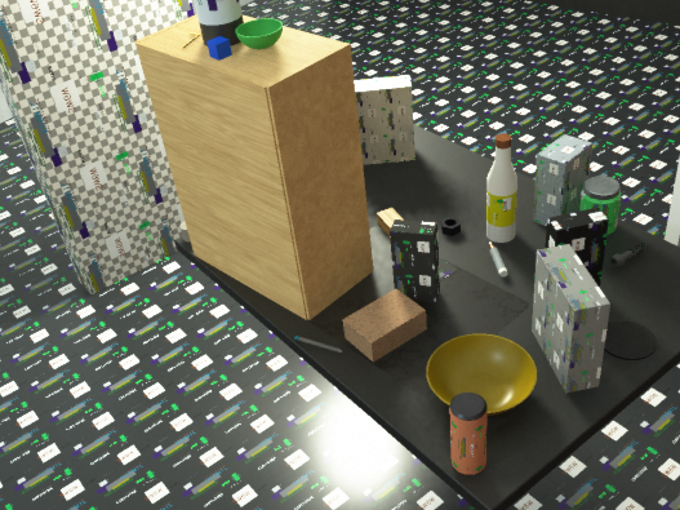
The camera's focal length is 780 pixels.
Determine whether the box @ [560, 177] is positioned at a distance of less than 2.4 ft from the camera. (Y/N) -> N
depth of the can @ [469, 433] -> approx. 3.7 ft
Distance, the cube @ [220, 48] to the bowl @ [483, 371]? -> approx. 2.3 ft
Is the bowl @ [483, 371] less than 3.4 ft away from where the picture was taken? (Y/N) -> N
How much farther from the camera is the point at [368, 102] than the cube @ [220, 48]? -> approx. 1.7 ft
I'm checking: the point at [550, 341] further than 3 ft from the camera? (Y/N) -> Y
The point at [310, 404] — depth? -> approx. 7.2 ft
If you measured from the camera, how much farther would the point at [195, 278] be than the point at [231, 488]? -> approx. 2.4 ft
